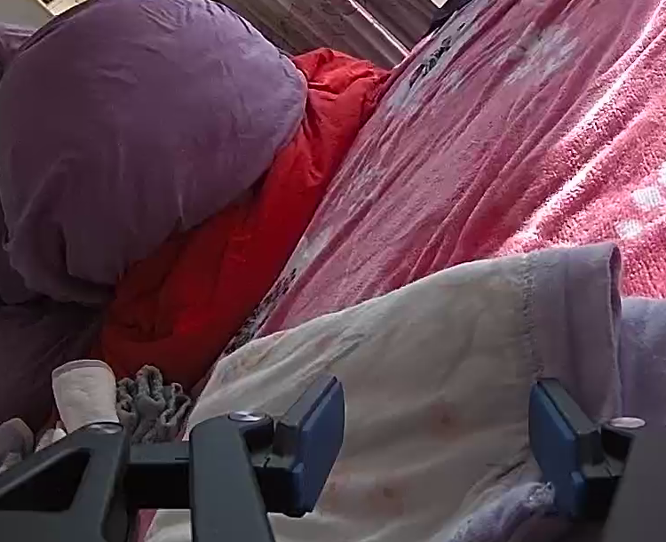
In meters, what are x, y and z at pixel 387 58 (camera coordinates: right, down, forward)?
(0.171, -0.706, 2.116)

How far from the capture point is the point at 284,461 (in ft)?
0.332

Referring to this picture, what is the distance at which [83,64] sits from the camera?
2.455 feet

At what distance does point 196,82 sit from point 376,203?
0.348 metres

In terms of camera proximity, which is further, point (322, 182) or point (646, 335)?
point (322, 182)

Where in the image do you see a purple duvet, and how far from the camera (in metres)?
(118,143), 0.737 metres

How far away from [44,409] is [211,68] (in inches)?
21.17

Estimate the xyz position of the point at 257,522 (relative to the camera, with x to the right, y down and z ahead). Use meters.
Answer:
(-0.009, 0.028, 0.071)

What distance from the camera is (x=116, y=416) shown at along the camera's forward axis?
65.9 centimetres

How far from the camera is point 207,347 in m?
0.758

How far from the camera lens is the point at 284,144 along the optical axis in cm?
88.0

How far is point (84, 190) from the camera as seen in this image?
0.737 m

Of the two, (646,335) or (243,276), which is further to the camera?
(243,276)

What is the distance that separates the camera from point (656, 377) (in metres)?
0.134

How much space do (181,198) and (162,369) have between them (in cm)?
20.1

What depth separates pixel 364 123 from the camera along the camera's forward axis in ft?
3.152

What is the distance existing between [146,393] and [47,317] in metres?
0.393

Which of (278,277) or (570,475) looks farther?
(278,277)
